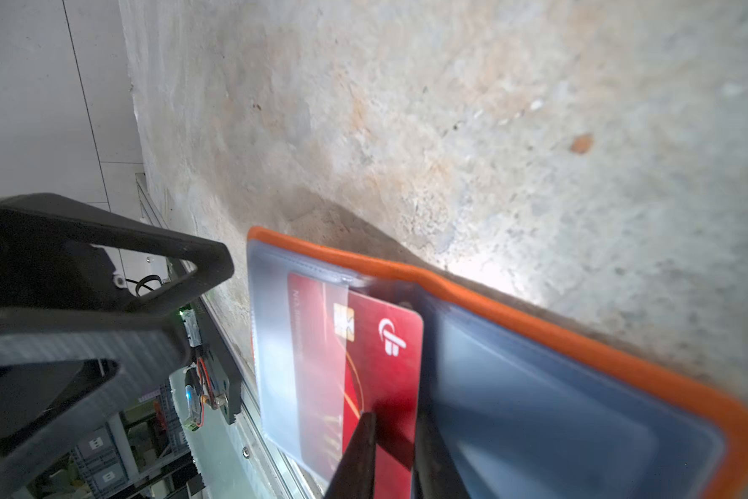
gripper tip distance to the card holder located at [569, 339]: 6 cm
